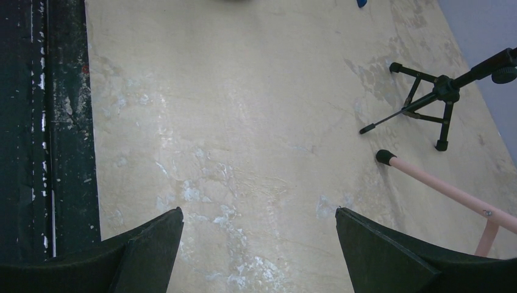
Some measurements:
### What is the current distance between the fingertips and the tripod?
341 millimeters

### side-to-side offset of the pink rack leg at pixel column 492, row 227 from fingertips
Right: 233 millimeters

### Along the direction of approach, how far does the pink rack leg at pixel column 492, row 227 lie ahead of the tips?
55 millimeters

